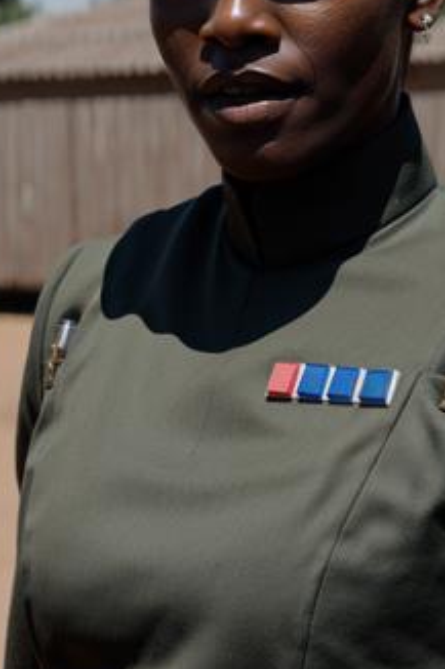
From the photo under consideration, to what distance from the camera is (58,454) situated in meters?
1.94

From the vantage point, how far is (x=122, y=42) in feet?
81.5

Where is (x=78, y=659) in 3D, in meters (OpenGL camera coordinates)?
(-0.14, -0.31, -1.82)

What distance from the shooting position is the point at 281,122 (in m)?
1.78

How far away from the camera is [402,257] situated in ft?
6.10

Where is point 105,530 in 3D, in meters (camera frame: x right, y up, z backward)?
(-0.11, -0.19, -1.81)

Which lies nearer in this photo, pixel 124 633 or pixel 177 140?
pixel 124 633

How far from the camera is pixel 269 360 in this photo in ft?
6.07

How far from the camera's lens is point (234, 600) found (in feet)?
5.56

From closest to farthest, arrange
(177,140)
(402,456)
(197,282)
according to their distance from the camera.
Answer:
1. (402,456)
2. (197,282)
3. (177,140)

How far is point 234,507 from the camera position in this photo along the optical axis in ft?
5.71

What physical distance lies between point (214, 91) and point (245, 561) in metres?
0.44

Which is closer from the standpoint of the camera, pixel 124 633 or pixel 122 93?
pixel 124 633

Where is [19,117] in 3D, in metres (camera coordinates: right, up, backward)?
(-2.43, 2.59, -22.90)

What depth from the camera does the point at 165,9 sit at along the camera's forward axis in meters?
1.83

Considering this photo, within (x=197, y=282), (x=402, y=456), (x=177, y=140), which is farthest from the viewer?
(x=177, y=140)

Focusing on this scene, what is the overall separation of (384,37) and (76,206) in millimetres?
21005

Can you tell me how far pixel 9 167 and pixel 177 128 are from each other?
7.33 feet

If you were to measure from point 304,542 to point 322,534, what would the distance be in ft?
0.06

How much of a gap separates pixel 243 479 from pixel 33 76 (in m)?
22.0

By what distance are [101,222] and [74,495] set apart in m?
20.8

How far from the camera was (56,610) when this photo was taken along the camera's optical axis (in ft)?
5.99

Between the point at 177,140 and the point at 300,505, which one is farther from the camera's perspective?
the point at 177,140
